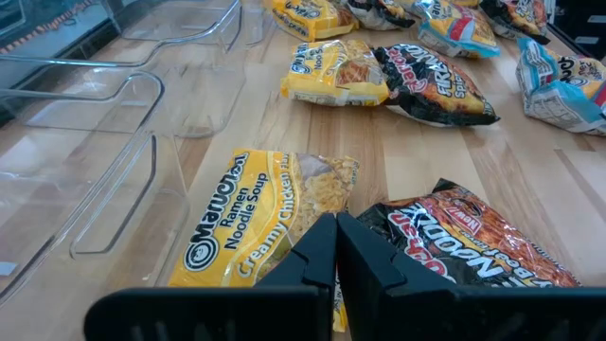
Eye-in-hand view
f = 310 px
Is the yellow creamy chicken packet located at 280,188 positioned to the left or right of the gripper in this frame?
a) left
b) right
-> a
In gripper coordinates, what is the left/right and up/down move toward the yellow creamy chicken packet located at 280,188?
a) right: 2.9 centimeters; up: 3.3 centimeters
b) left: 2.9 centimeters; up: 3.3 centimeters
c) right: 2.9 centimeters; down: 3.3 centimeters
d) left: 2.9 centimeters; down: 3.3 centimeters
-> d
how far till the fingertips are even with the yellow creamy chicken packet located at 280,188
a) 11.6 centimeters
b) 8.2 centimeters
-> a
